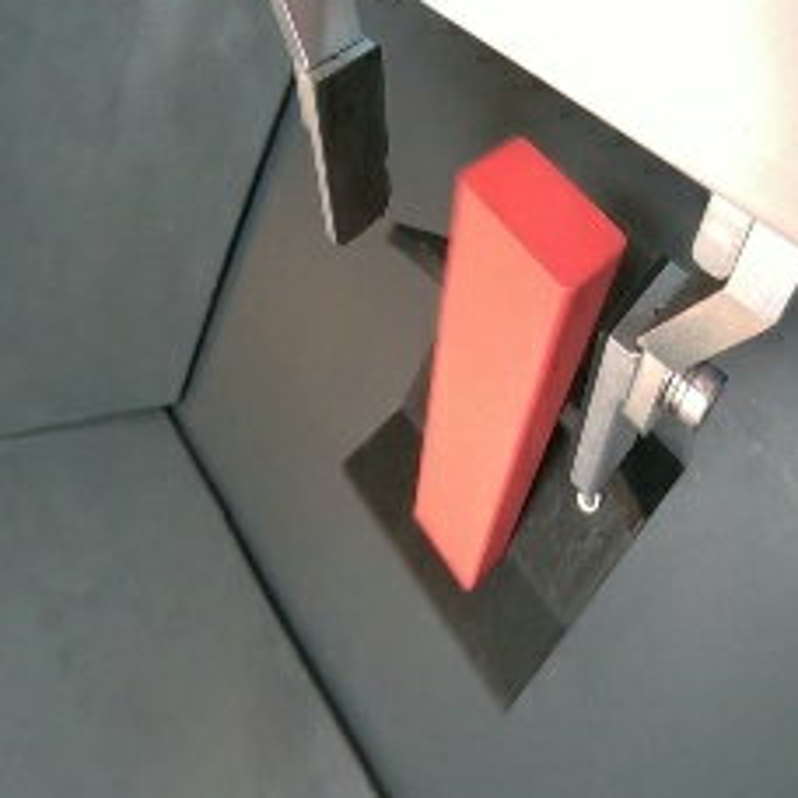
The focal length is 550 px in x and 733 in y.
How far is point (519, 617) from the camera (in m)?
0.254
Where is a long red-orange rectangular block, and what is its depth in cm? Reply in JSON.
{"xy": [530, 274], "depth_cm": 13.8}
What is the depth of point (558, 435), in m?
0.248
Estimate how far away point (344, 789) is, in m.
0.325
